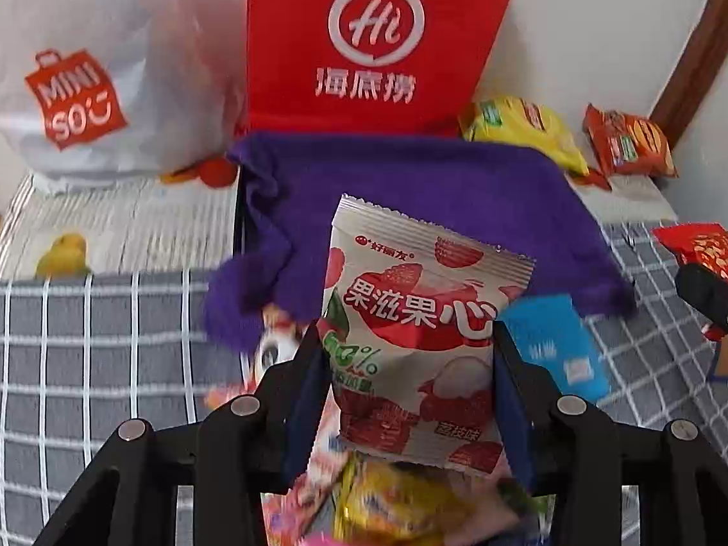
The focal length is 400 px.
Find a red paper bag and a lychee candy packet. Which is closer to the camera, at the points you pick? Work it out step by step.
Red paper bag: at (376, 0), depth ≈ 29.2 cm
Lychee candy packet: at (415, 295), depth ≈ 10.7 cm
Depths: 10.7 < 29.2
Answer: lychee candy packet
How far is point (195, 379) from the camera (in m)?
0.225
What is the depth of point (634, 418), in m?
0.274
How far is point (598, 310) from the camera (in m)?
0.340
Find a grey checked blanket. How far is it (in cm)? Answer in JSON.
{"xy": [144, 341], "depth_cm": 22.8}
